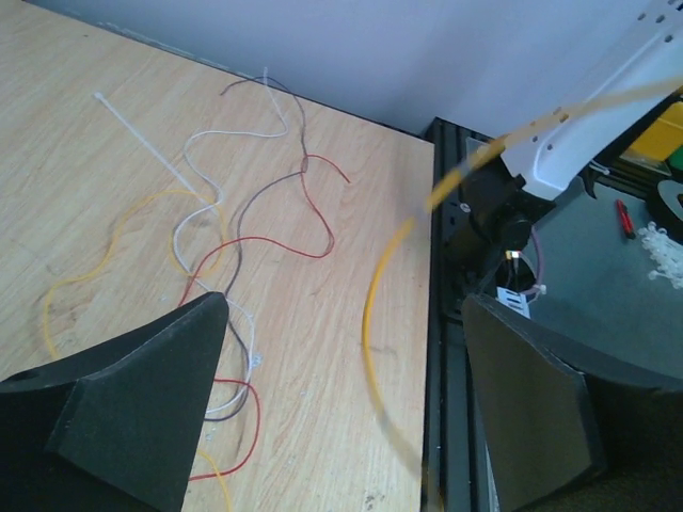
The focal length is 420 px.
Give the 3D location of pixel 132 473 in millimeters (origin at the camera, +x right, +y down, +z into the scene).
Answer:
(-43, 44, 85)

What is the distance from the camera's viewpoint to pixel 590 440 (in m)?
0.07

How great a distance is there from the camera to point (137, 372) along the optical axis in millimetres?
86

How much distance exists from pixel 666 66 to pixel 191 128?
50.4cm

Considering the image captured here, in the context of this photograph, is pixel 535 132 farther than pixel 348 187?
No

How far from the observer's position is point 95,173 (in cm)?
46.3

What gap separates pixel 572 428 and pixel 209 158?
522mm

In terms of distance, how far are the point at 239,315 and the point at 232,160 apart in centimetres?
22.5

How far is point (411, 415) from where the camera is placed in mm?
393

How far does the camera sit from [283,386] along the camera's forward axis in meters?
0.38

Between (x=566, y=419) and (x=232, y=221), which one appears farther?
(x=232, y=221)

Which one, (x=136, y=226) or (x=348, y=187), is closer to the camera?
(x=136, y=226)

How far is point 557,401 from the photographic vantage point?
81 millimetres

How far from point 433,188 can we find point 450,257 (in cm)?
14.5

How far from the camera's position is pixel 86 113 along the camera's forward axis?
1.684 feet

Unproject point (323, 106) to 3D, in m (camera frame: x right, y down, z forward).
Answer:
(-0.029, -0.243, 0.671)

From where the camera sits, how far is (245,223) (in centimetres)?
48.0

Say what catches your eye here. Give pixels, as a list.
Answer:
- hanging yellow wire (367, 321)
